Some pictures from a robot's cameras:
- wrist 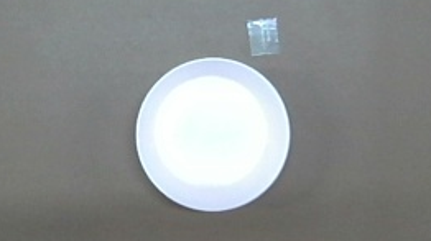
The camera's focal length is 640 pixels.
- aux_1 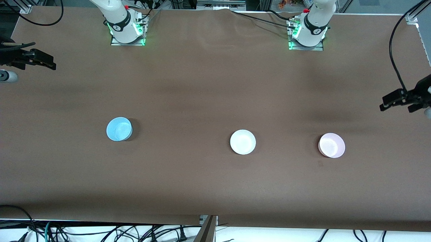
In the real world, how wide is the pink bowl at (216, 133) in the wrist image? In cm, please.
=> 12.4 cm
